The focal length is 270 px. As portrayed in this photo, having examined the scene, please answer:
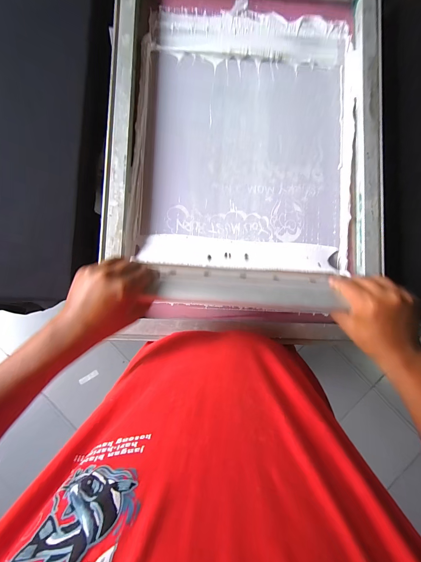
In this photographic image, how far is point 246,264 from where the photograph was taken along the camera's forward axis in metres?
0.441

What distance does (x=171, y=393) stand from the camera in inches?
10.66

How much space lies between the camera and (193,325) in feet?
1.409

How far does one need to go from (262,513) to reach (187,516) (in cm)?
4.8

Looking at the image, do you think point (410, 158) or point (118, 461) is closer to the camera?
point (118, 461)

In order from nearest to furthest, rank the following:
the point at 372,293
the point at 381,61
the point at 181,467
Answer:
the point at 181,467 < the point at 372,293 < the point at 381,61

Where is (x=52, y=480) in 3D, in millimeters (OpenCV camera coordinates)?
(-119, 152, 209)

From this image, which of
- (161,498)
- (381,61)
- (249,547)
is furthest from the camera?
(381,61)

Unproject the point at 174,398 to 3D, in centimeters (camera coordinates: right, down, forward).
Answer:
(-3.4, 11.5, 26.3)

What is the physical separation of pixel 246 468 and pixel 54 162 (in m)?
0.539

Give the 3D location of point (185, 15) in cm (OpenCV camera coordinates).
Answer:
(-4.2, -47.9, 49.9)

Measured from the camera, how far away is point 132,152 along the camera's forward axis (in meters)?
0.476

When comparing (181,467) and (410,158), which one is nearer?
(181,467)

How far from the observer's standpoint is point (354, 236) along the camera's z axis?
457 mm

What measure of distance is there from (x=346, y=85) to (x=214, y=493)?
0.639 metres

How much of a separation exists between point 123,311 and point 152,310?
13.2 centimetres

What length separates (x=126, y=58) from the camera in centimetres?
47.0

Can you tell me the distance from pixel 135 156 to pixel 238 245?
23.5cm

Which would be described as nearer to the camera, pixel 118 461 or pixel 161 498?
pixel 161 498

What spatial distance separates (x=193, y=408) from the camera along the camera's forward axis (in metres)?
0.247

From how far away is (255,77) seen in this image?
0.491 m

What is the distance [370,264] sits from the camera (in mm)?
432
